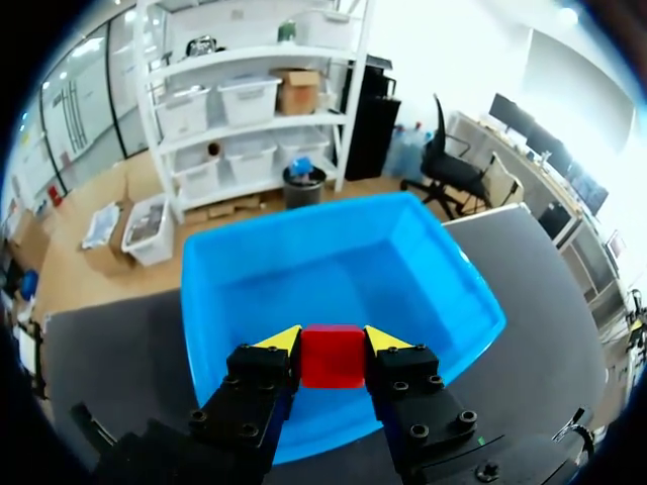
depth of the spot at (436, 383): 6.0 cm
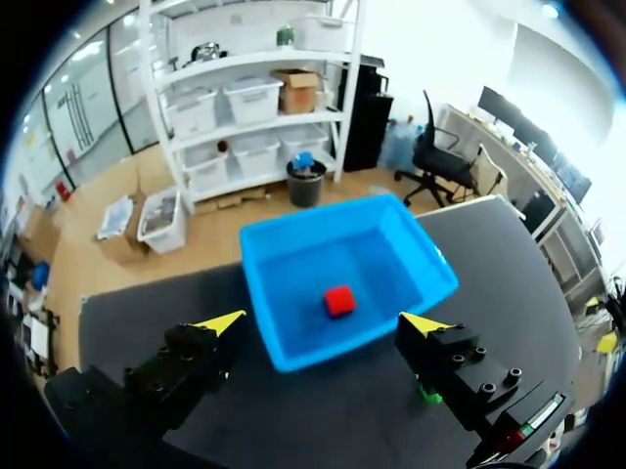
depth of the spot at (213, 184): 120.4 cm
